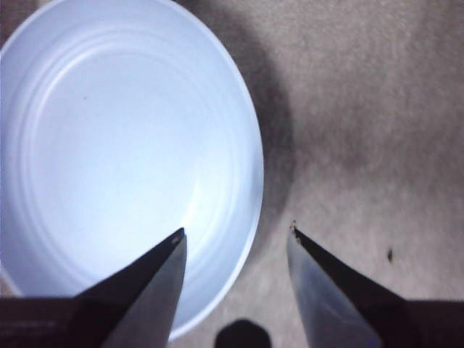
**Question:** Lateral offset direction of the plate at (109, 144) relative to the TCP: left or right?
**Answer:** left

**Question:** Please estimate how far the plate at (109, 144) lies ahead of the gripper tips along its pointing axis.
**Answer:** around 9.6 cm

